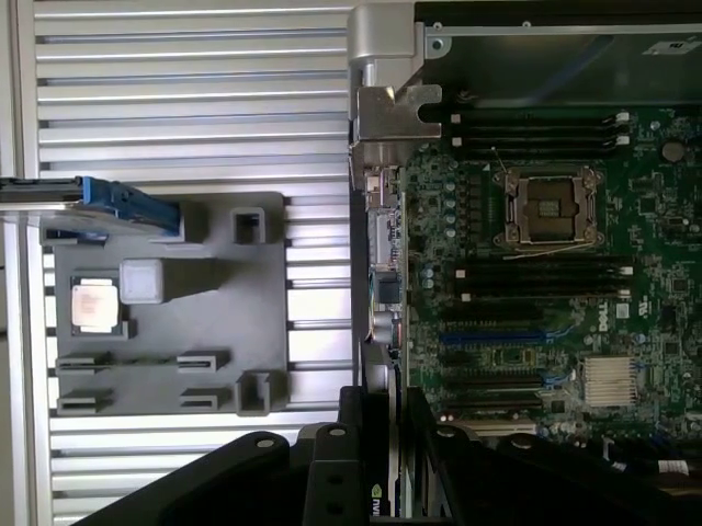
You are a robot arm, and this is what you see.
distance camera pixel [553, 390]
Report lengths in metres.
Roughly 0.395 m from the viewpoint.
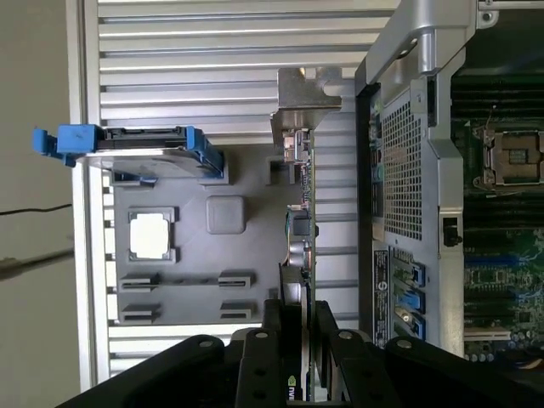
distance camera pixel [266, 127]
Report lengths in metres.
Roughly 0.393 m from the viewpoint.
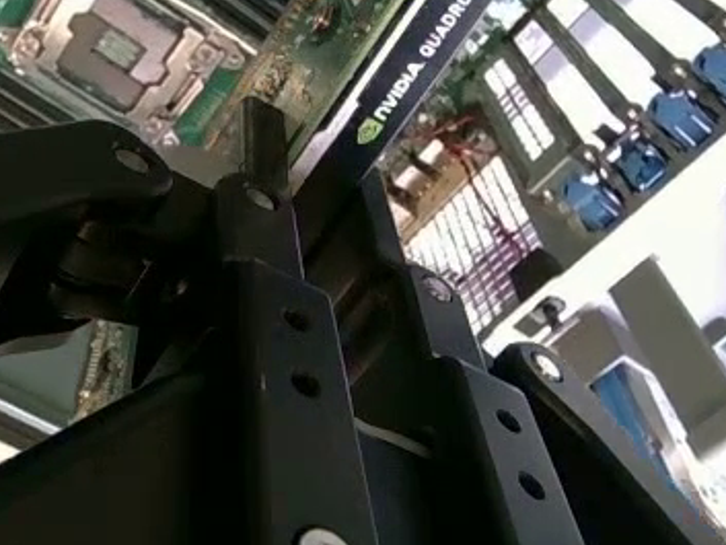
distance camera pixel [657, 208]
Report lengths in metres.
Roughly 0.269 m from the viewpoint.
